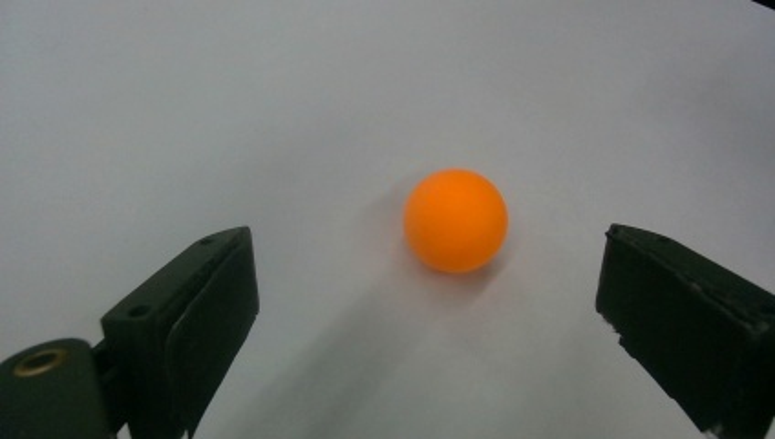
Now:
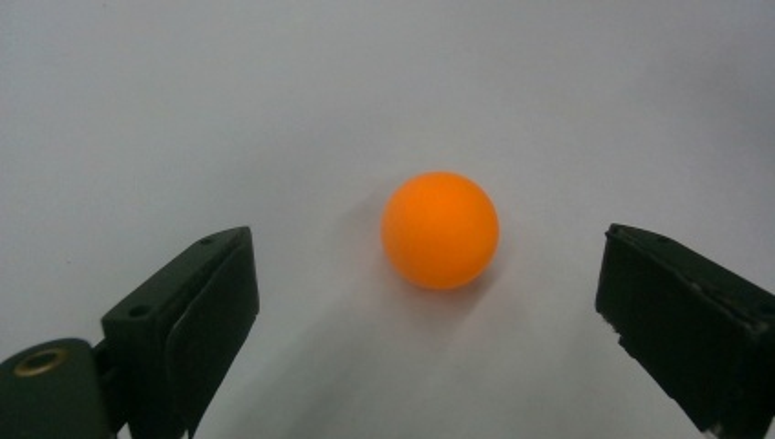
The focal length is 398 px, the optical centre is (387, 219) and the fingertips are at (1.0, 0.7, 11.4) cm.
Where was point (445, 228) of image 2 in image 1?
[461, 219]
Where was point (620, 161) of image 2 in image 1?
[619, 165]
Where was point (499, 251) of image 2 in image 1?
[507, 244]
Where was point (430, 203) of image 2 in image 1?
[447, 197]
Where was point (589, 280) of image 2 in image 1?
[590, 278]
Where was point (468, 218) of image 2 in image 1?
[481, 211]
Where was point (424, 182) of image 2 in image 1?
[442, 178]
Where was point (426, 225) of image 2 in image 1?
[444, 217]
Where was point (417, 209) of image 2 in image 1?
[436, 202]
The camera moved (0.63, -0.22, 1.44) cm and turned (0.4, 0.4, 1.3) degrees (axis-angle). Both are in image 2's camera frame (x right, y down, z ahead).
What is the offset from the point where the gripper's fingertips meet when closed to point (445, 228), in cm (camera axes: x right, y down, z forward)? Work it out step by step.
Match in image 1: (461, 219)
Lens distortion: small
Corrected for the turn = (461, 219) rotated by (-0.4, -0.4, -1.3) degrees = (458, 220)
Disparity in x = 458 - 445 = 13 px
Pixels from centre = 458 - 387 = 71 px
Depth = (focal length * move right - pixels from centre * move ahead) / disparity = (398 * 0.63 - 71 * 1.44) / 13 = (250.74 - 102.24) / 13 = 148.5 / 13 = 11.4 cm
Right of the camera = (x - centre x) * depth / focal length = (445 - 387) * 11.4 / 398 = 1.7 cm
Down from the camera = (y - centre y) * depth / focal length = (228 - 219) * 11.4 / 398 = 0.3 cm
From the fingertips = (right, down, depth) - fingertips = (1.7, 0.3, 11.4) - (1.0, 0.7, 11.4) = (0.7, -0.4, 0.0) cm
Is that point where the fingertips would close? yes
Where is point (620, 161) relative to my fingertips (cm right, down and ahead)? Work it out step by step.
Match in image 1: (619, 165)
Lens distortion: small
Corrected for the turn = (619, 165) rotated by (-0.4, -0.4, -1.3) degrees = (614, 163)
Disparity in x = 614 - 620 = -6 px, too small to triangulate
Depth by eye ~ 19.4 cm
Right of the camera = (x - centre x) * depth / focal length = (620 - 387) * 19.4 / 398 = 11.4 cm
Down from the camera = (y - centre y) * depth / focal length = (161 - 219) * 19.4 / 398 = -2.8 cm
From the fingertips = (right, down, depth) - fingertips = (11.4, -2.8, 19.4) - (1.0, 0.7, 11.4) = (10.4, -3.5, 8.0) cm
Is that point where the fingertips would close? no
